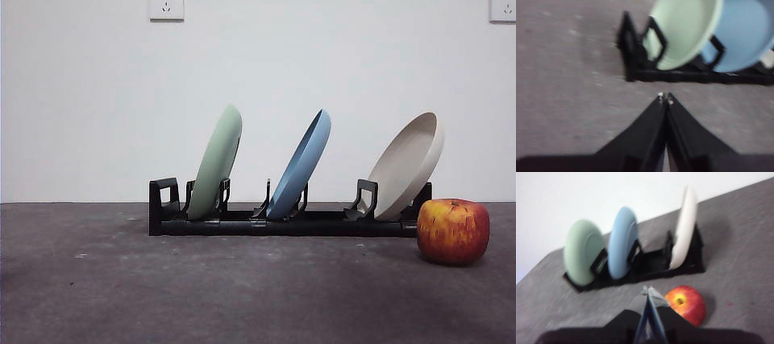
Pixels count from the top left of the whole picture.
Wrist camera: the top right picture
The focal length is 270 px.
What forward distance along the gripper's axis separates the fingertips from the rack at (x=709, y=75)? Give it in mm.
360 mm.
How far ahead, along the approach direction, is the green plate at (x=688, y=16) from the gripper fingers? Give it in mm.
394 mm.
